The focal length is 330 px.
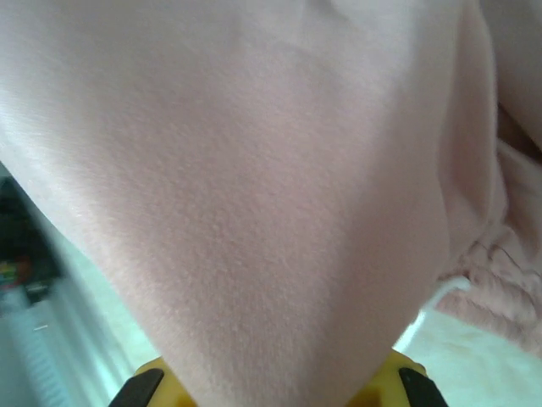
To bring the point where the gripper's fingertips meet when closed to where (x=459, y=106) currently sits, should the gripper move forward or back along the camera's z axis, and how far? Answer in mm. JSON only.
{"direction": "forward", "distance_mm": 89}

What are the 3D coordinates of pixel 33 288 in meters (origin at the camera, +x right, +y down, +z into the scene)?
(-0.307, 0.105, 0.425)

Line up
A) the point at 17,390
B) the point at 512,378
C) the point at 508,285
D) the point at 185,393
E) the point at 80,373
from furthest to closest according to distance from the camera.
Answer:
the point at 17,390
the point at 80,373
the point at 512,378
the point at 508,285
the point at 185,393

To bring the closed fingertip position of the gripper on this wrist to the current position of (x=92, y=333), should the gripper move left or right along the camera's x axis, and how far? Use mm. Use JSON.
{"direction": "left", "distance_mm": 200}

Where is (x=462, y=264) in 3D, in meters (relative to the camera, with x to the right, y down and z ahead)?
(0.099, 0.029, 0.171)

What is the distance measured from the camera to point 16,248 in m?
0.426

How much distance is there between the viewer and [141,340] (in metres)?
0.343

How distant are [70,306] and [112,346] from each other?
8.2 centimetres

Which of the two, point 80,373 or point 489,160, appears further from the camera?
point 80,373

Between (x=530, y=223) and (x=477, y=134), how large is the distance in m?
0.054

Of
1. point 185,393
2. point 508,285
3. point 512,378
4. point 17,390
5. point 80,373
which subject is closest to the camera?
point 185,393

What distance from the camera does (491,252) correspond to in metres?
0.172

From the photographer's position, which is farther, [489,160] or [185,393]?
[489,160]

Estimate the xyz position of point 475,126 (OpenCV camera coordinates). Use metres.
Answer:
(0.112, -0.044, 0.181)

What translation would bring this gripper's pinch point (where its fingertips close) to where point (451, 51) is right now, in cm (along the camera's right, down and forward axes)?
(9.8, -12.0, 8.7)

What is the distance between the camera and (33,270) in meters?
0.430

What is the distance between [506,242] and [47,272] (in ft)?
1.571

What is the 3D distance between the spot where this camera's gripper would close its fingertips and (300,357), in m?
0.028

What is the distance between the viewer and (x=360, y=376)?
0.203 ft

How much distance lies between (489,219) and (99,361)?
0.387 m

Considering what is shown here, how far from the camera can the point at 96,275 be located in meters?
0.385

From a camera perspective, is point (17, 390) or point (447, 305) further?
point (17, 390)

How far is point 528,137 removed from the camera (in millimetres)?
187

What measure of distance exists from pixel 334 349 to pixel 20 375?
0.515m

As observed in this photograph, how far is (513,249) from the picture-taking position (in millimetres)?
173

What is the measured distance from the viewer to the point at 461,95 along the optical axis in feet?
0.599

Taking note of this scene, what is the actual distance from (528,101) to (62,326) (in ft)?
1.595
